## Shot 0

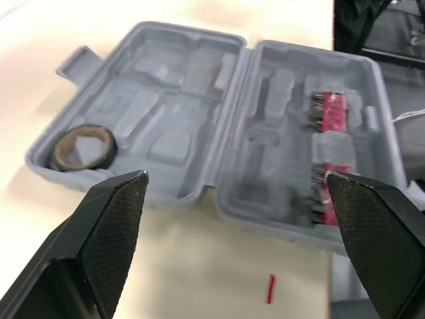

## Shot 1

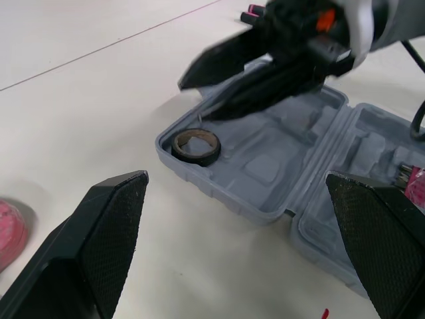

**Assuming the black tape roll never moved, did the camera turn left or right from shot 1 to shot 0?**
right

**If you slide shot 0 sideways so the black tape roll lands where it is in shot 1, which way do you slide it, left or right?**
right

